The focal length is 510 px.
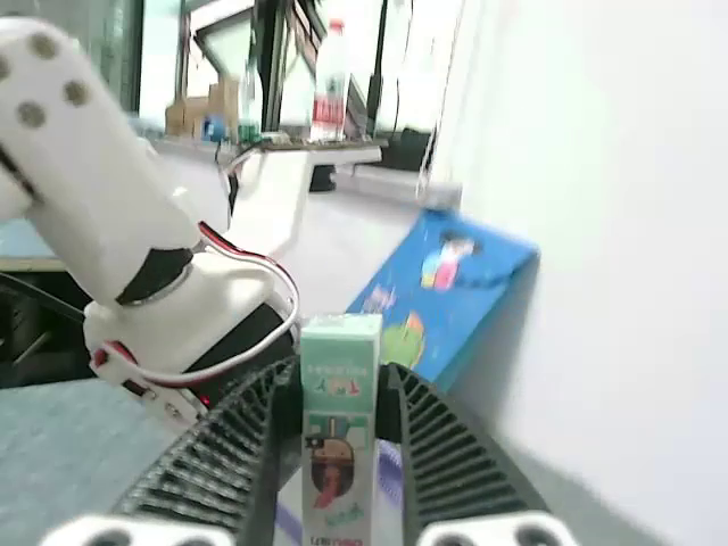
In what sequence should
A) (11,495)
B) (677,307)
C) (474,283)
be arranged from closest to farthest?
(11,495) < (677,307) < (474,283)

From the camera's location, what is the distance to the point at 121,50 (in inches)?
97.04

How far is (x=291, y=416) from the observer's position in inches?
4.65

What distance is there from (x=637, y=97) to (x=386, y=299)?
345 mm

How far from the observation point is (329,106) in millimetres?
988

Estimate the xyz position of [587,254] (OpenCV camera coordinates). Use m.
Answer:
(0.215, -0.020, 0.520)

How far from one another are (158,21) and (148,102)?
1.218ft

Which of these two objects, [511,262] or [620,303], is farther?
[511,262]

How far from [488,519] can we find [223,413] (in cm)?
5.5

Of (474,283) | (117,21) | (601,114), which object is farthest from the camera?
(117,21)

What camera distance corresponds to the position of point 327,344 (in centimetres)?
12.1

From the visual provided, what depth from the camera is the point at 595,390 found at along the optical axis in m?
0.512

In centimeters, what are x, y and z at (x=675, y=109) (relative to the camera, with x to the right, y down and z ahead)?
(26.6, -14.6, 45.7)

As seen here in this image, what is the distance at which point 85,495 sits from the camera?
16.11 inches

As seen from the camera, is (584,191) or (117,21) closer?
(584,191)

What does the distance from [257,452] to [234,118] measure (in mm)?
1406

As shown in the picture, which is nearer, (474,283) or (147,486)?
(147,486)

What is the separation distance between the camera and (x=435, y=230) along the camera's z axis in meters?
0.657

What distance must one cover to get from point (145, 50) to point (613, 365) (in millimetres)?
2672

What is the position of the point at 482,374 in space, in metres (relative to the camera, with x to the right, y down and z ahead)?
(0.130, 0.123, 0.622)

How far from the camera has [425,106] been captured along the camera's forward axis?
3.101ft

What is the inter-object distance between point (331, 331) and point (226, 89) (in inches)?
57.51

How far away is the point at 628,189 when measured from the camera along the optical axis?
489 millimetres
